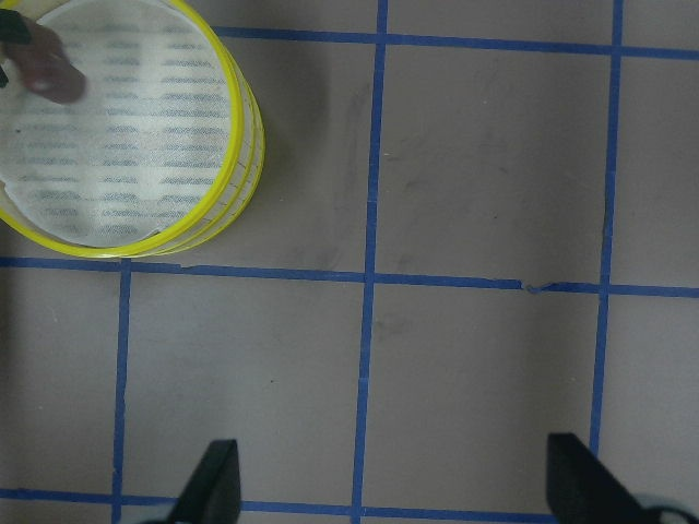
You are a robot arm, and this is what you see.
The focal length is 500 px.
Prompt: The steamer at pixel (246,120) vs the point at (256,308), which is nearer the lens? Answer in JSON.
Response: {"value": "steamer at pixel (246,120)"}

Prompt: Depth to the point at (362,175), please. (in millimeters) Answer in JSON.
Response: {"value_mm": 503}

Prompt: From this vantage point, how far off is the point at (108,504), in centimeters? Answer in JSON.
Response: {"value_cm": 51.0}

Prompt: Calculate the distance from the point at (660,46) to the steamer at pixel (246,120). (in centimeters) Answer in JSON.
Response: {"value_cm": 41.6}

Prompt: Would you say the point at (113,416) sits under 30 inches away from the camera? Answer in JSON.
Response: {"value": true}

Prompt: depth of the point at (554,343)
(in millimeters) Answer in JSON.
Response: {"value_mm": 508}

